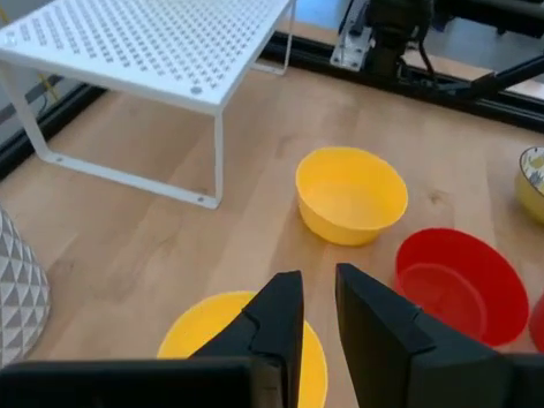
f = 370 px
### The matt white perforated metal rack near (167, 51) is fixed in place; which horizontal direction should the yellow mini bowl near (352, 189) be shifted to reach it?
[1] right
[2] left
[2] left

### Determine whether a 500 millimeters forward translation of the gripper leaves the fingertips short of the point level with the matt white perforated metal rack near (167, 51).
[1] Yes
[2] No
[2] No

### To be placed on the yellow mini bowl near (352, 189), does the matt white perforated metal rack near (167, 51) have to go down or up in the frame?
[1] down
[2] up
[1] down

